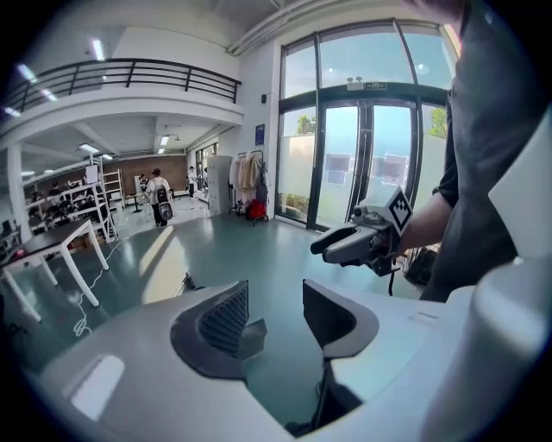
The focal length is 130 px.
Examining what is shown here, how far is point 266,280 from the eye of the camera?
1309mm

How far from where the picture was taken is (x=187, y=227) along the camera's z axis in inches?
92.94

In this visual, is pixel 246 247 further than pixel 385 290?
Yes

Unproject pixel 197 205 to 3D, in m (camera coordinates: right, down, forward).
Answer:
(-3.197, -0.520, 4.818)

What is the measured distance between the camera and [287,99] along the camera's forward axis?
2.13 metres

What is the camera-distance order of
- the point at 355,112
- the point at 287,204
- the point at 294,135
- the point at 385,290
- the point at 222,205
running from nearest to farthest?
the point at 385,290
the point at 355,112
the point at 294,135
the point at 287,204
the point at 222,205

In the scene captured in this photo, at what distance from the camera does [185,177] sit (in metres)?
5.88

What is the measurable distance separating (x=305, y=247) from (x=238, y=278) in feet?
3.68

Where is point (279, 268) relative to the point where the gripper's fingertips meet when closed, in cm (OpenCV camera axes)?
(4.4, 55.9, 140.8)

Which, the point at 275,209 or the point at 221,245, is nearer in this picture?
the point at 221,245

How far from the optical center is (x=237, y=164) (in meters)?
2.70

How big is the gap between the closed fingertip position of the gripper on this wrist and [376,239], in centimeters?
17.3

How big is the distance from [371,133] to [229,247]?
276.6 cm

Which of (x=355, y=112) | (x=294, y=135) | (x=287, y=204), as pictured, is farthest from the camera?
(x=287, y=204)

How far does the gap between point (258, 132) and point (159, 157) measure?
5.66 metres

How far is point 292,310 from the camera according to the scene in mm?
986

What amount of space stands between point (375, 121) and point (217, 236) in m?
3.16

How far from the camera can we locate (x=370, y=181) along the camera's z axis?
1.73m

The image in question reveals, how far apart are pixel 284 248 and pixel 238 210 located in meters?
1.63

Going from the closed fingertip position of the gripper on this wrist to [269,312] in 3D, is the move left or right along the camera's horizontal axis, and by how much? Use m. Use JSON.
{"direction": "left", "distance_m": 0.060}

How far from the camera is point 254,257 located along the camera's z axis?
1.68 metres

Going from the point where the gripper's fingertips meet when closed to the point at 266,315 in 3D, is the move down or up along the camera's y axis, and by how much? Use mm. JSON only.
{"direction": "down", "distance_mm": 760}

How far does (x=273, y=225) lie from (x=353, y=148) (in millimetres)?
2059

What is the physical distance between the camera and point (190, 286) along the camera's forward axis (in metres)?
1.07

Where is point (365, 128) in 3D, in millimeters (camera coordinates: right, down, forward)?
(1377, -1379, 1526)

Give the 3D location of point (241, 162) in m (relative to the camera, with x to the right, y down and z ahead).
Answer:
(-0.718, -1.148, 2.541)

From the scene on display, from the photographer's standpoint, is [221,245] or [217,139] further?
[217,139]
